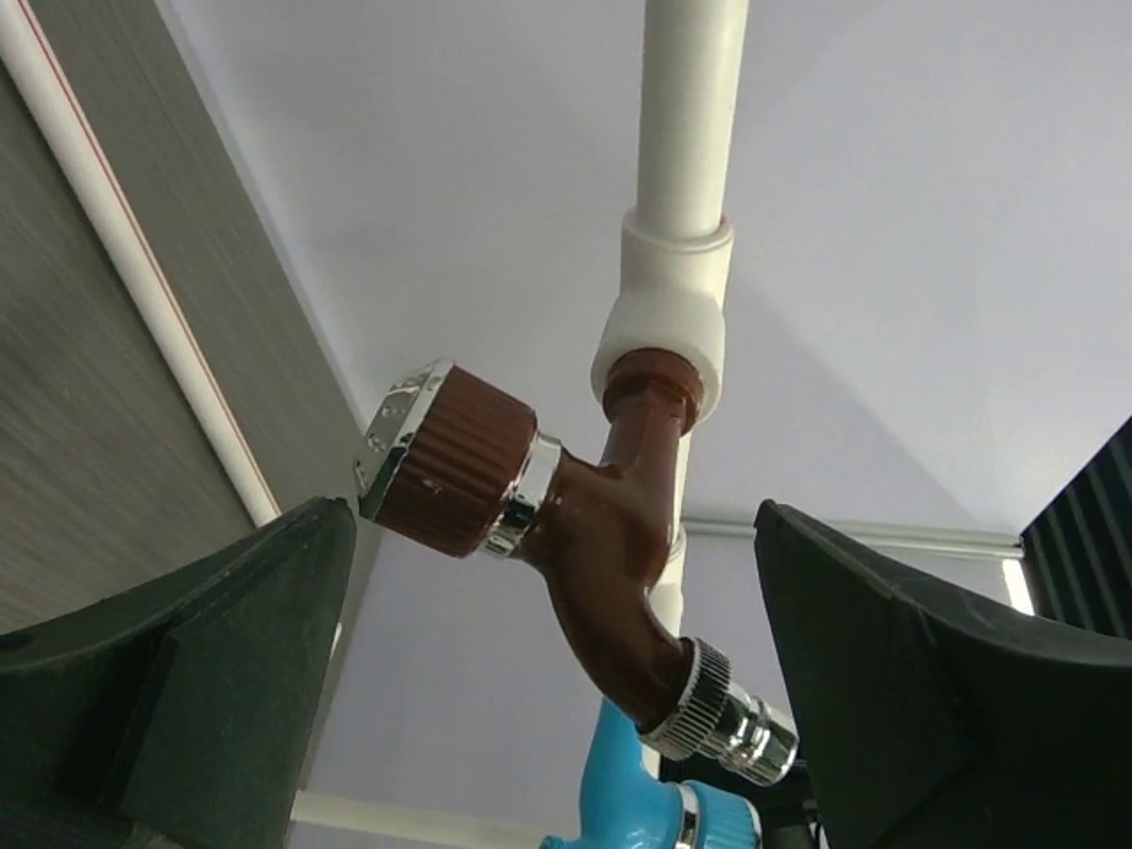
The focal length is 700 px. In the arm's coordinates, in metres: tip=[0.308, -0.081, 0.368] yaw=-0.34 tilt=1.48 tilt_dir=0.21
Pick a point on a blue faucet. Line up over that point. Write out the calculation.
Blue faucet: at (630, 812)
Where the gripper would land: (552, 513)
Error right in the picture ≈ 0.057 m
Error up in the picture ≈ -0.146 m
Picture right, in the arm's axes = (cos(yaw), sin(yaw)) = (cos(-0.34), sin(-0.34)) = (0.943, -0.333)
Picture up, in the arm's axes = (-sin(yaw), cos(yaw)) = (0.333, 0.943)
Move = error right × picture right + error up × picture up = 0.057 × (0.943, -0.333) + (-0.146) × (0.333, 0.943) = (0.005, -0.157) m
Goal = tip + move = (0.308, -0.081) + (0.005, -0.157) = (0.313, -0.238) m
Length of the move = √(0.005² + (-0.157)²) = 0.157 m
Lined up before the move (within 0.02 m)? 0.157 ≥ 0.02, so no
